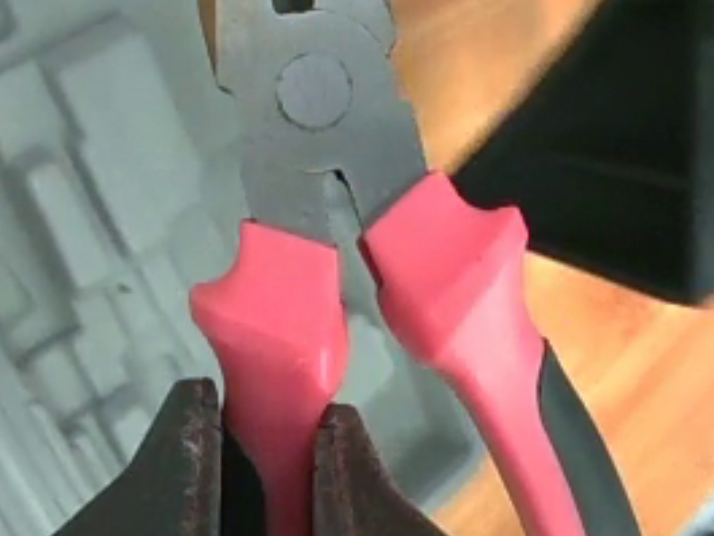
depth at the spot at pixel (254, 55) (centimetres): 13.2
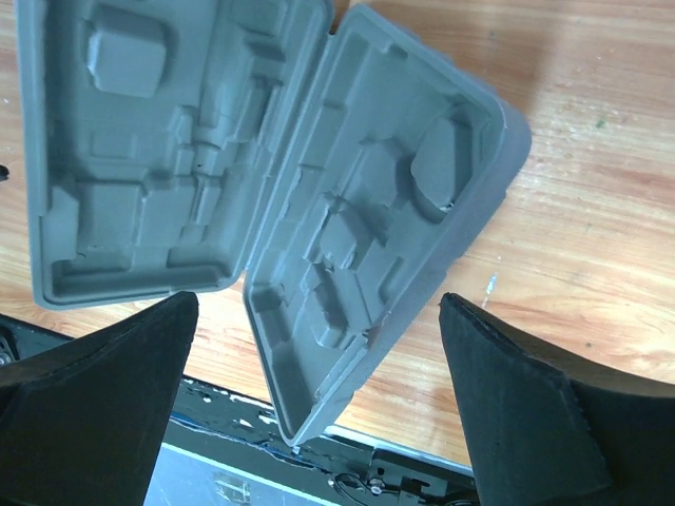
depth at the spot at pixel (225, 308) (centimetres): 33.1
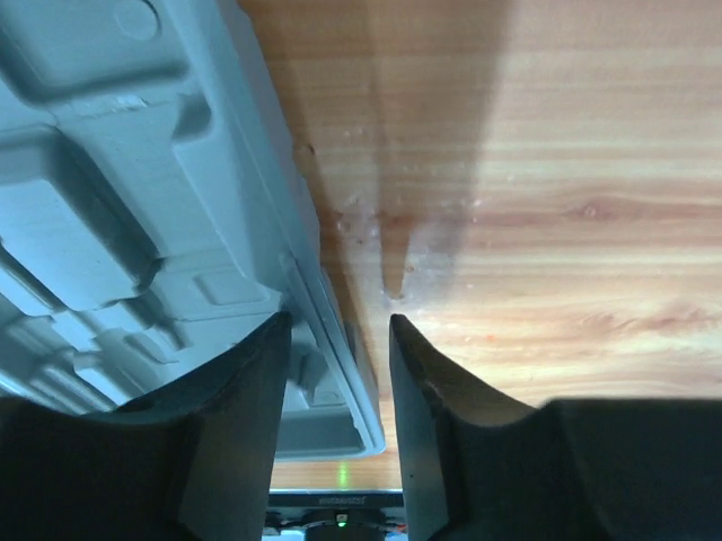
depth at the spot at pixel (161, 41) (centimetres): 8.1
